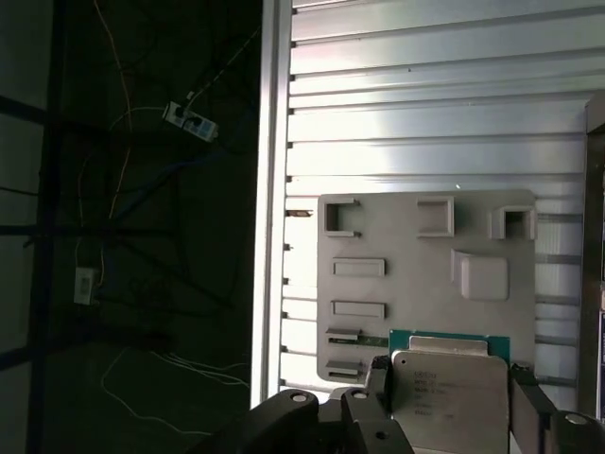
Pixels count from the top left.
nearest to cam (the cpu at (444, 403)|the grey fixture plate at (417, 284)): The cpu.
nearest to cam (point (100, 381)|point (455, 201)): Point (455, 201).
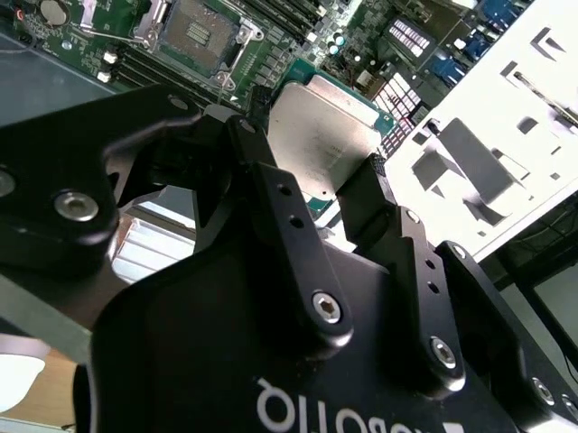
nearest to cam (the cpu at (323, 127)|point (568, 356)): The cpu at (323, 127).
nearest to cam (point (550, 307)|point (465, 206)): Point (465, 206).
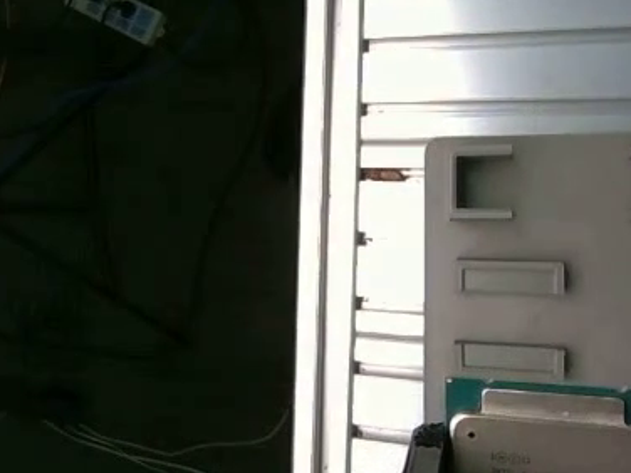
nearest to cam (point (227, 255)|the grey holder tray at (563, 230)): The grey holder tray at (563, 230).
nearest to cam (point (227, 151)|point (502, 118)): Point (502, 118).
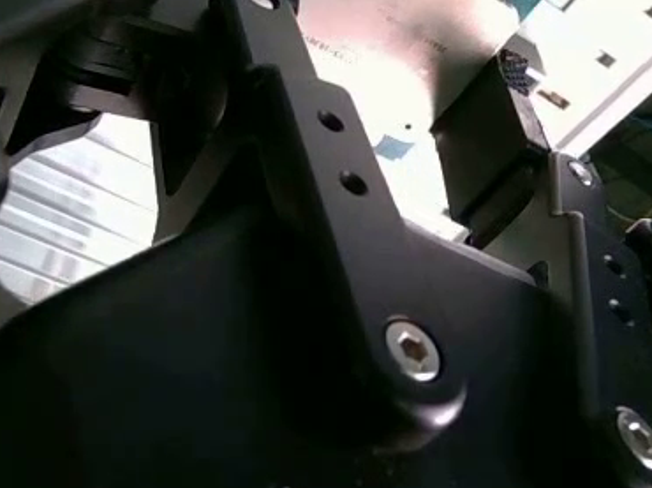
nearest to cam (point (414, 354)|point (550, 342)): Point (414, 354).
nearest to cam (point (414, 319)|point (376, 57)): Point (414, 319).
